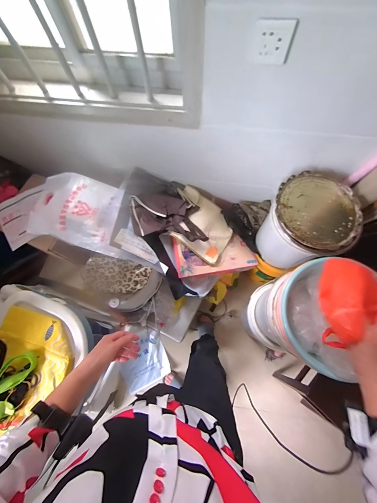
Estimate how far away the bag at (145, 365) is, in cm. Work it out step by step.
Opposite edges: (131, 327), (131, 395)
True size ≈ 41.3 cm
Size in pixels = 395 - 327 = 68 px
Focal length ≈ 220 px
Distance = focal length * true size / size in pixels = 220 * 41.3 / 68 = 133.6 cm
